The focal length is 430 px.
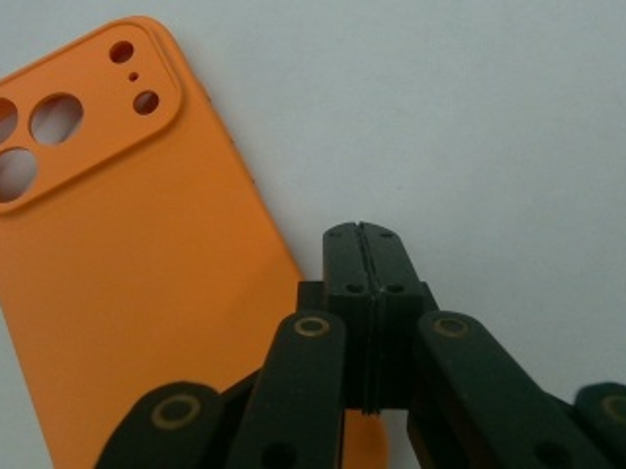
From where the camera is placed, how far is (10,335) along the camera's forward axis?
111mm

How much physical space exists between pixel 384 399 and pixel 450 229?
0.060 m

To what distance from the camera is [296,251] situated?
120mm

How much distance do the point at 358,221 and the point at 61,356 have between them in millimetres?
86

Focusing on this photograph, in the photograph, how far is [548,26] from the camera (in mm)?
129

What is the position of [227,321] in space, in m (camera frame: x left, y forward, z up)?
(0.021, 0.107, -0.022)

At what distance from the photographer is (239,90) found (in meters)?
0.135

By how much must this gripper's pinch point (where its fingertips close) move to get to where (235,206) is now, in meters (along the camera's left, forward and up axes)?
(0.030, 0.000, 0.015)

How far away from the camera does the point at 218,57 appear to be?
0.138 m

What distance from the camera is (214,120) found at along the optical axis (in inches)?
4.75

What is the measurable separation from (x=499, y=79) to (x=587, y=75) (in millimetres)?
25

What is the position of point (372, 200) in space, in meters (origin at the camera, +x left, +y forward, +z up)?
(-0.017, 0.122, 0.010)

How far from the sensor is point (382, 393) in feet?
0.235

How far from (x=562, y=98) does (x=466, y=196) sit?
4.2 cm

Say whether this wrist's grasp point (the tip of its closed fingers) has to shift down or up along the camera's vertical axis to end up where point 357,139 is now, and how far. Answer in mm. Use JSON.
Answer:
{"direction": "up", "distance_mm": 36}

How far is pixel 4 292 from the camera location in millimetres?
114

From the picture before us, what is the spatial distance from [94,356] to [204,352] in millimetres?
29

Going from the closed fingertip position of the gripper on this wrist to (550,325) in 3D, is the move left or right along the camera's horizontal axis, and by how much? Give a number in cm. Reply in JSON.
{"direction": "right", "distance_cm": 5.2}

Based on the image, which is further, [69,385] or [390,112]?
[390,112]

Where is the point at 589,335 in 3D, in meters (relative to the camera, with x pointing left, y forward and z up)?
(-0.071, 0.108, -0.026)

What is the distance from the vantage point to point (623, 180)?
116 millimetres

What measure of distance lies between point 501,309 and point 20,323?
12.7 cm

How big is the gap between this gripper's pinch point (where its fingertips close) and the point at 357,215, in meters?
0.015
